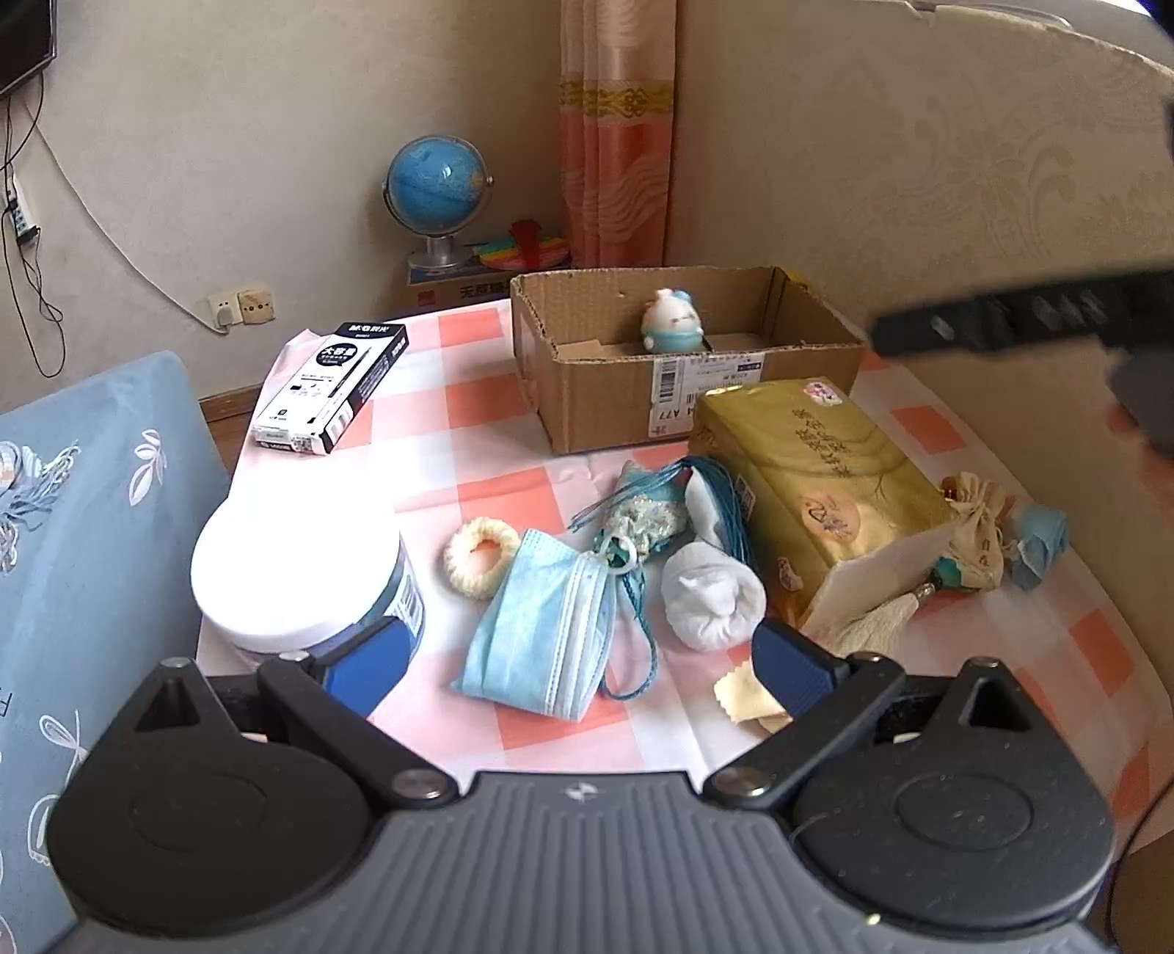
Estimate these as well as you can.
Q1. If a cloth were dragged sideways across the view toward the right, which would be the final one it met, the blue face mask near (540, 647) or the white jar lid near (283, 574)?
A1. the blue face mask

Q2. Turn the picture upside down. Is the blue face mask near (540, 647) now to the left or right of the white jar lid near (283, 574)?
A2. left

